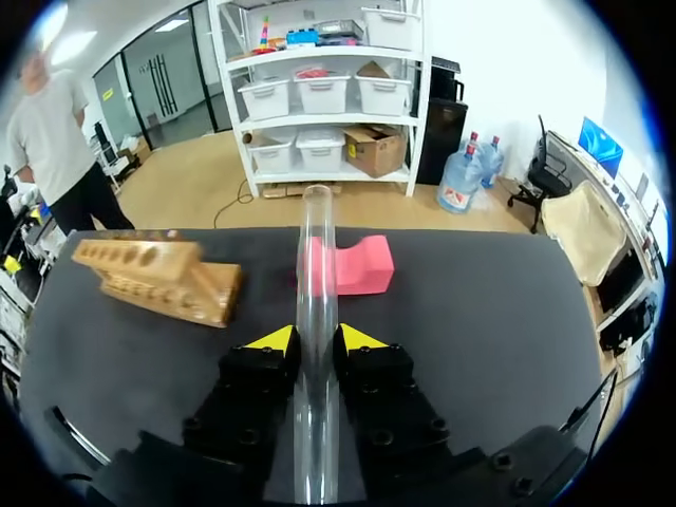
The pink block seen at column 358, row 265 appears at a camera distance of 19.7cm.
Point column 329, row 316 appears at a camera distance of 10.9cm.
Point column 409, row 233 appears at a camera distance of 25.7cm.
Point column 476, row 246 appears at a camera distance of 23.9cm.
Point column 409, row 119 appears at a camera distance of 108.1cm.
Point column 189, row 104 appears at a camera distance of 243.9cm.
